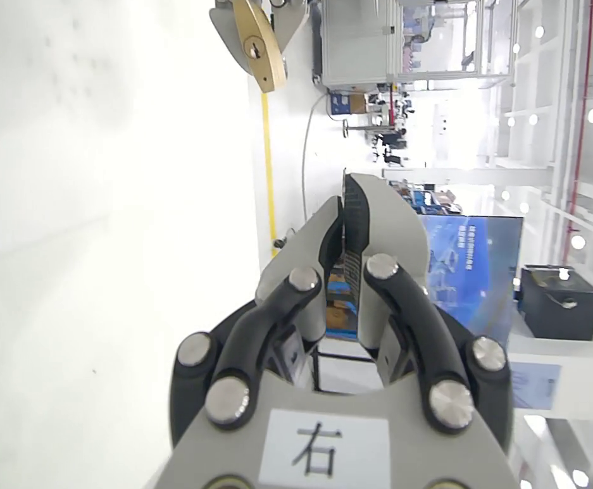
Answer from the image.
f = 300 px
- The surface at column 64, row 12 and the surface at column 113, row 384: which of them is farther from the lens?
= surface at column 113, row 384
- The surface at column 590, row 221 and the surface at column 480, row 191: which of them is farther from the lens?
= surface at column 480, row 191
- The surface at column 257, row 185 and the surface at column 49, row 70: which of them is farther from the lens?
= surface at column 257, row 185
